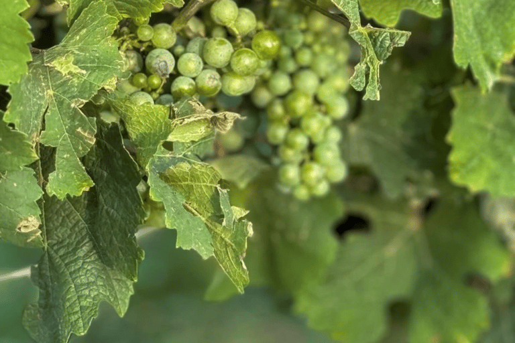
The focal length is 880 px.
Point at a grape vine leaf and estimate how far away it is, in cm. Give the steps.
Pixel: (200, 212)
Opposite edges: (157, 151), (247, 282)
Size in the image = √((247 - 157)² + (282 - 151)²) = 159 px
Physical size ≈ 6.8 cm
Distance from the camera = focal length · physical size / size in the image = 880 · 6.8 / 159 = 37.6 cm
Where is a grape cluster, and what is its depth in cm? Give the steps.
Pixel: (306, 101)
Opposite edges: (306, 14), (307, 199)
Size in the image = √((307 - 306)² + (199 - 14)²) = 185 px
Physical size ≈ 9.9 cm
Distance from the camera = focal length · physical size / size in the image = 880 · 9.9 / 185 = 47.1 cm
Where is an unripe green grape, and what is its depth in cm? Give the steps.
Pixel: (237, 84)
Opposite edges: (222, 84), (255, 84)
Size in the image = 255 - 222 = 33 px
Physical size ≈ 1.5 cm
Distance from the camera = focal length · physical size / size in the image = 880 · 1.5 / 33 = 40.0 cm
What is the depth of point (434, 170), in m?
0.551
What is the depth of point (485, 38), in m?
0.441
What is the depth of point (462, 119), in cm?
49.9
